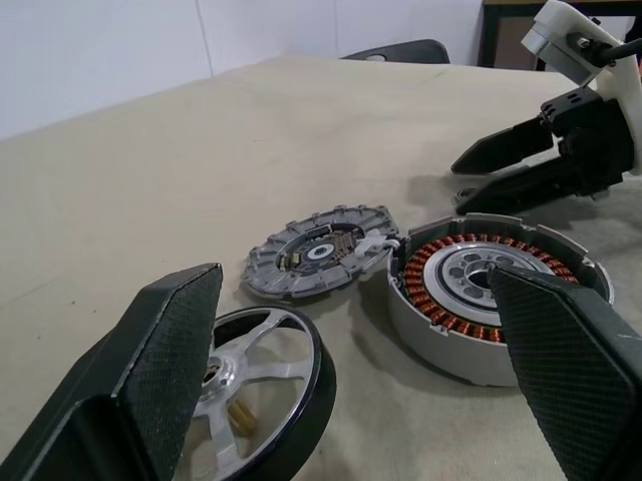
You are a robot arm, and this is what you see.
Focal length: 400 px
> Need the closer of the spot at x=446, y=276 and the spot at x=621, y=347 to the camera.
the spot at x=621, y=347
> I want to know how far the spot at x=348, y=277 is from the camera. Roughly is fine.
184 mm
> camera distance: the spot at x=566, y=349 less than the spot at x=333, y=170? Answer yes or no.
yes
